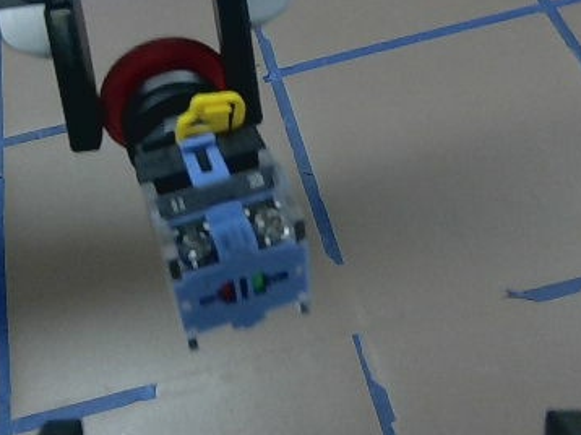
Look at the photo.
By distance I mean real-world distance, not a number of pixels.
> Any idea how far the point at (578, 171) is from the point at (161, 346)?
32 cm
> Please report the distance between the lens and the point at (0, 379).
51 cm
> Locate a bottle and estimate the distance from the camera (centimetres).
This image doesn't seem to have a bottle in it.
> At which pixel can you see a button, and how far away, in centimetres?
(218, 244), 18 cm
